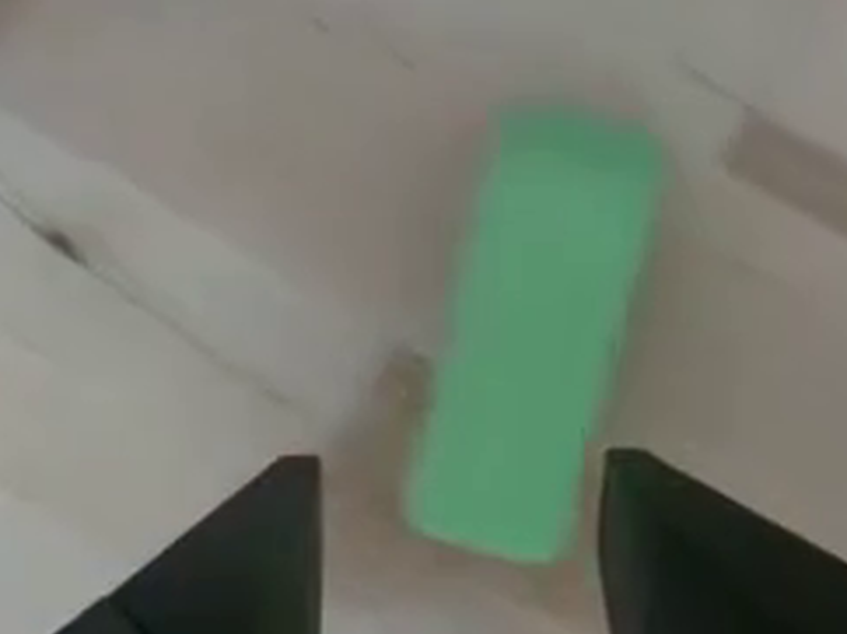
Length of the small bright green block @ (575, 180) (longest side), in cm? ~6 centimetres.
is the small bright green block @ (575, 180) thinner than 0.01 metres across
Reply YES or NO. NO.
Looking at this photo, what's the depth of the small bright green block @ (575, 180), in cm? ~15 centimetres.
